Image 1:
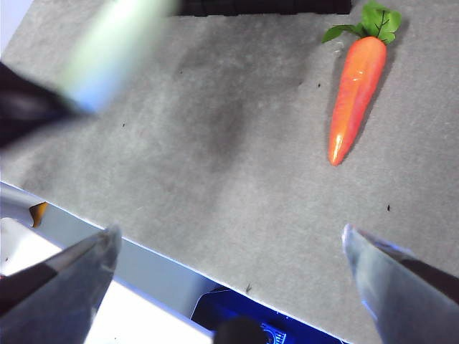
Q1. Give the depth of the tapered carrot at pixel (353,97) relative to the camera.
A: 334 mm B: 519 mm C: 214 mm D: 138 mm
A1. A

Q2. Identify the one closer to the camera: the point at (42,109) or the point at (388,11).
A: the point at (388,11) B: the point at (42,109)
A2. B

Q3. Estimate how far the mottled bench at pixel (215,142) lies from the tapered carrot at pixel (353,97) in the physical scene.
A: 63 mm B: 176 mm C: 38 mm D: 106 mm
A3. B

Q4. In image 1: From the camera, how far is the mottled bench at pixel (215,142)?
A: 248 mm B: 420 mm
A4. B

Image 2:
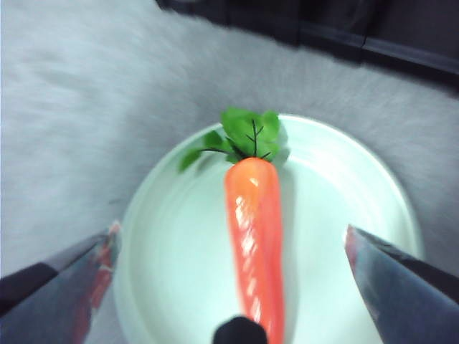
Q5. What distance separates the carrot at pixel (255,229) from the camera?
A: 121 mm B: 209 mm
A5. B

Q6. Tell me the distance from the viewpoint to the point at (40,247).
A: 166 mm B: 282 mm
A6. B

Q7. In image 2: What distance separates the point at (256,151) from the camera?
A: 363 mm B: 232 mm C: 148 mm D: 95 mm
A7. B

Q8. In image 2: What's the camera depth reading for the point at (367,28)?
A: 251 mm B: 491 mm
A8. A

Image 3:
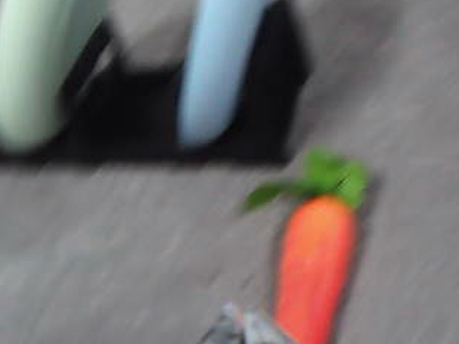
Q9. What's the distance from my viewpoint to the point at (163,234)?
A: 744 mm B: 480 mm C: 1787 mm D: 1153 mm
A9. B

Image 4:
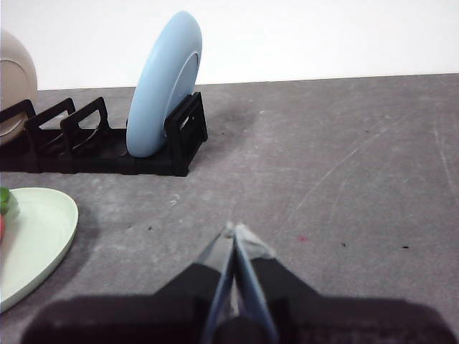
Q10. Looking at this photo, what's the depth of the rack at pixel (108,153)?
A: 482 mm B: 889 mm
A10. A

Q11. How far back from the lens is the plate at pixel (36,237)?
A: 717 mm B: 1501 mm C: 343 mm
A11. C

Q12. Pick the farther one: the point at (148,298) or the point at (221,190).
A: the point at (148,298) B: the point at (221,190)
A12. B

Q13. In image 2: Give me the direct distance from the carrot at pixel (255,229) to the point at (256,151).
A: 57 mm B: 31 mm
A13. A

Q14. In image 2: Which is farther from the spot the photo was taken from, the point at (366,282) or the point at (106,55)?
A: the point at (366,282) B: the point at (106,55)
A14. B

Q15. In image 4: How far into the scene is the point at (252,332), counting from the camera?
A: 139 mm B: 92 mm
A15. B

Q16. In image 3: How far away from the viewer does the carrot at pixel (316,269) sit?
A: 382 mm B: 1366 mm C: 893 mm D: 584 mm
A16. A

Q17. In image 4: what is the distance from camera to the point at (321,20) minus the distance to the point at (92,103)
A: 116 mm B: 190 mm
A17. B

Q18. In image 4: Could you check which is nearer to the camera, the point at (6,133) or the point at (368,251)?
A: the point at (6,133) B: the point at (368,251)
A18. B

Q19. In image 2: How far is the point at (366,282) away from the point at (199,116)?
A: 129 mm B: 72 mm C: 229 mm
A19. C

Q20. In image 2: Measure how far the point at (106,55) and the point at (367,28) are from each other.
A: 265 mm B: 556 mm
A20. A

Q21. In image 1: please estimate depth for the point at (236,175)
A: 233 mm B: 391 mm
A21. B

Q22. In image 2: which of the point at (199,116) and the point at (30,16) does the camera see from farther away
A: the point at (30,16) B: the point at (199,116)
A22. A

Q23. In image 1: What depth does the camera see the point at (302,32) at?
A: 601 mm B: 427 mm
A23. B

